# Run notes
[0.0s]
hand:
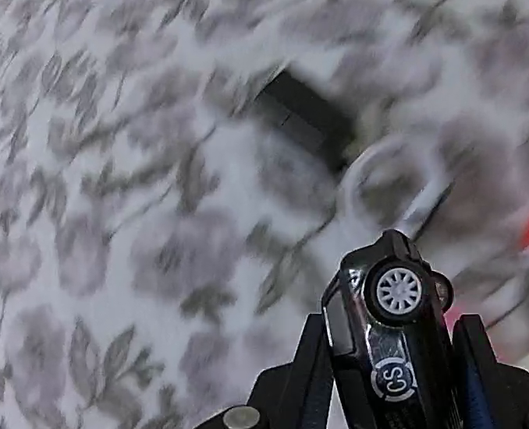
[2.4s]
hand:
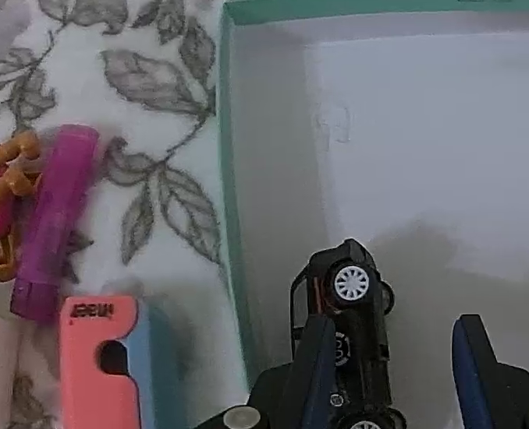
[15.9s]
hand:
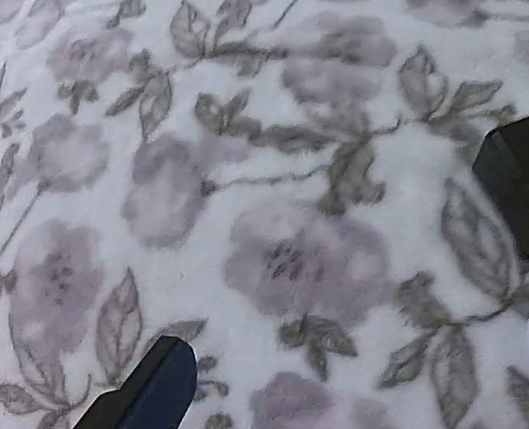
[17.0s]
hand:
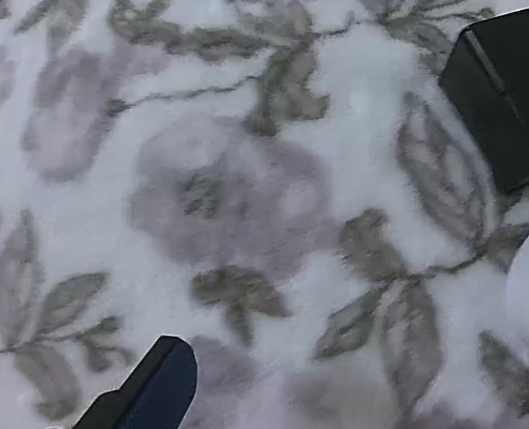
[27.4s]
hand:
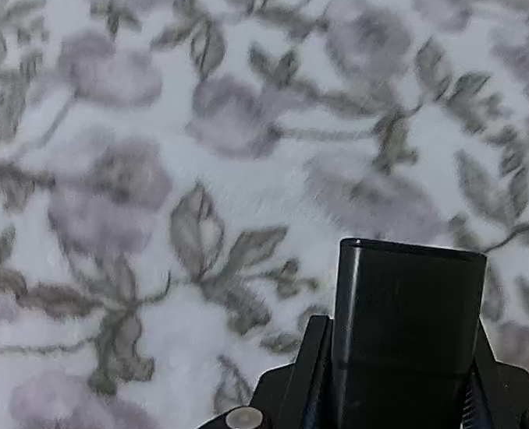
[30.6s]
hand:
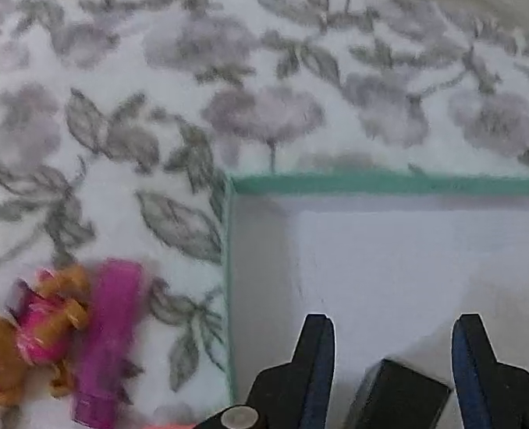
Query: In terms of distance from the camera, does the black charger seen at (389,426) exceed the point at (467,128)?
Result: No.
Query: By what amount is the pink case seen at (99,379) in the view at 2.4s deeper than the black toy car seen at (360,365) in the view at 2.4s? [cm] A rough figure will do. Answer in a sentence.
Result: The pink case seen at (99,379) in the view at 2.4s sits 2 cm further back.
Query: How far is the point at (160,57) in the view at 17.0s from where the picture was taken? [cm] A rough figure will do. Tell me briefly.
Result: About 19 cm from the camera.
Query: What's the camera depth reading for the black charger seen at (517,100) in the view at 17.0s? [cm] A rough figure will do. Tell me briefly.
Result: I'd estimate 12 cm.
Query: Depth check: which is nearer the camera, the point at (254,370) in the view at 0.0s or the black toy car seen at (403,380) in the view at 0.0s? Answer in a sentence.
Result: I'd say the black toy car seen at (403,380) in the view at 0.0s.
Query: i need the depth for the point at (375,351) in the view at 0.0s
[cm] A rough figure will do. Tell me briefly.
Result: 9 cm.
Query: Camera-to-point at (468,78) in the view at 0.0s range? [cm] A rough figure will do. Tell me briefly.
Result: 25 cm from the camera.
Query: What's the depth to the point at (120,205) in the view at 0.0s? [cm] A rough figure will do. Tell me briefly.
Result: 30 cm.
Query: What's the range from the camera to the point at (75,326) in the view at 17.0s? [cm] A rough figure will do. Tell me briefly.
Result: It's about 17 cm away.
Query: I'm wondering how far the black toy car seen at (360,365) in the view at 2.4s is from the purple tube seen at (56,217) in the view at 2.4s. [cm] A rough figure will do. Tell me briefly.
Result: That's roughly 13 cm.
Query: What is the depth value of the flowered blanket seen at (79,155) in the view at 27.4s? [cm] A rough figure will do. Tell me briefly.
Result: Close to 23 cm.
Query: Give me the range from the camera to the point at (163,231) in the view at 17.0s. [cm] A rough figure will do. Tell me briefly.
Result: Somewhere near 17 cm.
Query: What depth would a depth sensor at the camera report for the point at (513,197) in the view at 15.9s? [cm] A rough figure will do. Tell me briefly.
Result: About 18 cm from the camera.
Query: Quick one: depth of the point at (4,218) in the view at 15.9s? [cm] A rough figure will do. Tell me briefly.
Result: Close to 26 cm.
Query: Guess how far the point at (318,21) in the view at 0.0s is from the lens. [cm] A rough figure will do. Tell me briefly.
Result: Roughly 31 cm from the viewpoint.
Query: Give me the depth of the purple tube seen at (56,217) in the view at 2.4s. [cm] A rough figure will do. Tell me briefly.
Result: Around 18 cm.
